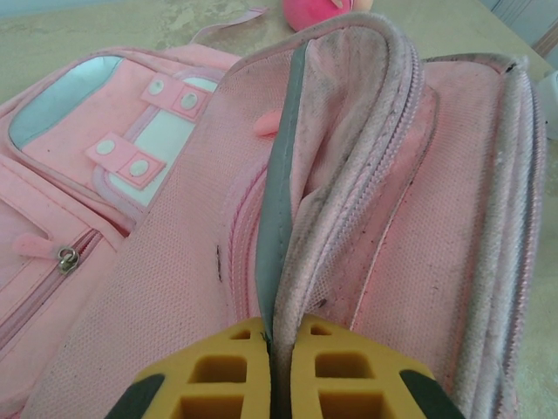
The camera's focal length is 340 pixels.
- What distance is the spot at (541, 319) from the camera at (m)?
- Approximately 0.334 m.
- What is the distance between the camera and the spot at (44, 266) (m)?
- Maybe 0.214 m.
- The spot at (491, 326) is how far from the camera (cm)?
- I'd say 8.5 cm.
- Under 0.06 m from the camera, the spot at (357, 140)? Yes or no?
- no
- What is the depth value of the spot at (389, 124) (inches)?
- Roughly 3.8 in.
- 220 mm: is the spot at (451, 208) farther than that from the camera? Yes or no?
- no
